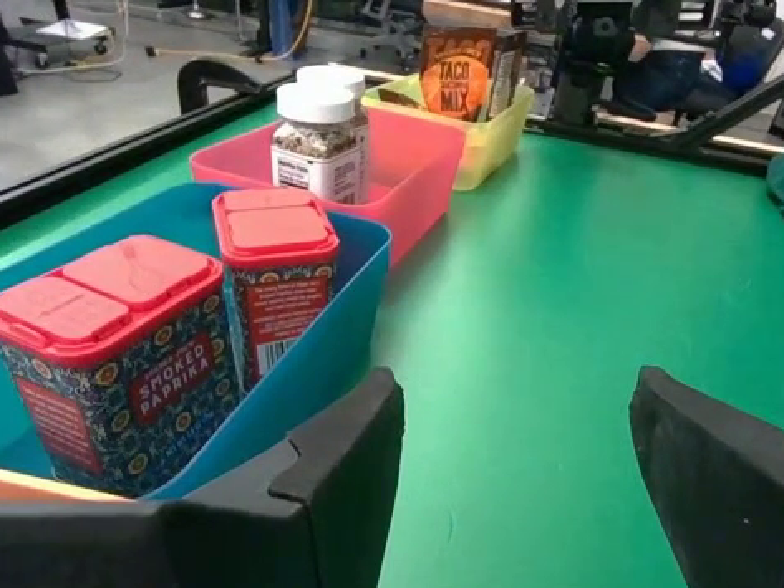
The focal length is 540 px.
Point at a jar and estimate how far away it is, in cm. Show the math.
Pixel: (315, 141)
Edge pixels: (274, 137), (356, 146)
Size in pixels = √((356 − 274)² + (146 − 137)²) = 82 px
Physical size ≈ 5.1 cm
Distance = focal length × physical size ÷ size in pixels = 540 × 5.1 ÷ 82 = 33.6 cm
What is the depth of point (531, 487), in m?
0.245
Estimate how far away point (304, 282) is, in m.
0.242
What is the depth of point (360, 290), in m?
0.266
